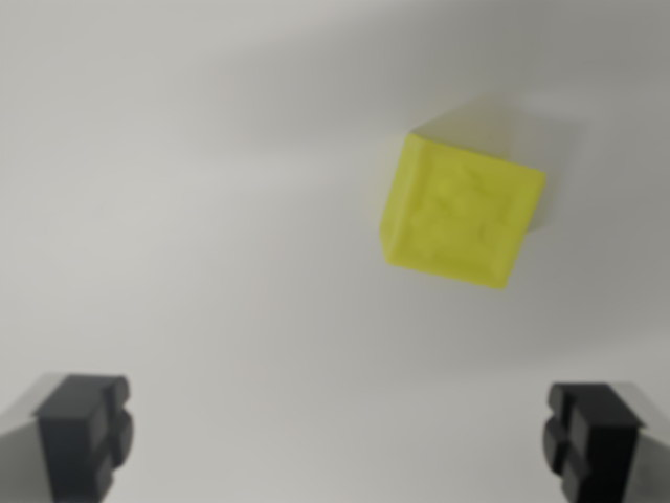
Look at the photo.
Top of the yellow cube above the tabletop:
0.054m
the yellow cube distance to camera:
0.223m
